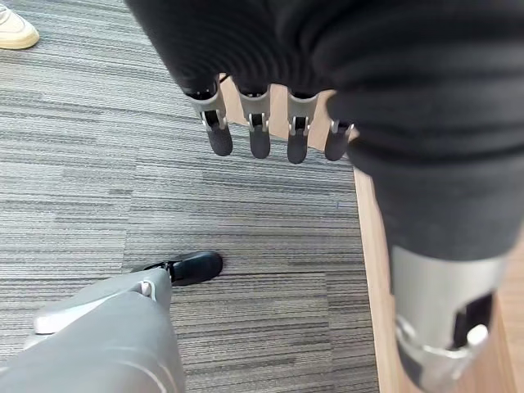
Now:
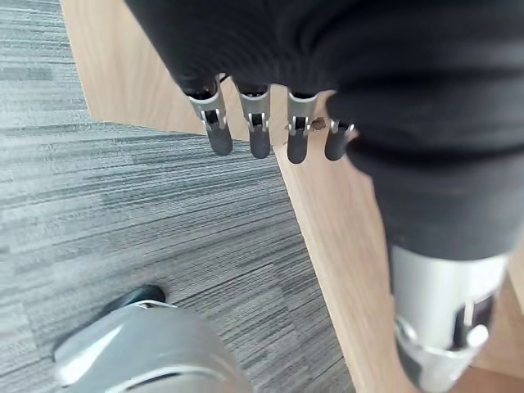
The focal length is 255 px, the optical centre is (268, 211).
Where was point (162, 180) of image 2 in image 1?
[249, 172]
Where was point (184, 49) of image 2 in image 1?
on the gripper
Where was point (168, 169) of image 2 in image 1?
[256, 164]
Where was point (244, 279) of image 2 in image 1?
[292, 277]
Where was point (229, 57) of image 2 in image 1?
on the gripper
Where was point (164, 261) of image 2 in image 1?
[231, 236]
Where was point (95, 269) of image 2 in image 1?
[181, 225]
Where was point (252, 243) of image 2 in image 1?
[309, 247]
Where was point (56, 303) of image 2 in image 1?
[148, 240]
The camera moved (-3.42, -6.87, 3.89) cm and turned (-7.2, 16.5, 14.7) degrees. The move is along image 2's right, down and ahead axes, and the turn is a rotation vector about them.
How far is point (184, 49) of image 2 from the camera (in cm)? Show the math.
In image 1: it moves with the camera, so can't triangulate
Depth by eye ≈ 7.3 cm
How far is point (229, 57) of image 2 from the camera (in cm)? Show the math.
In image 1: it moves with the camera, so can't triangulate
Depth by eye ≈ 7.4 cm
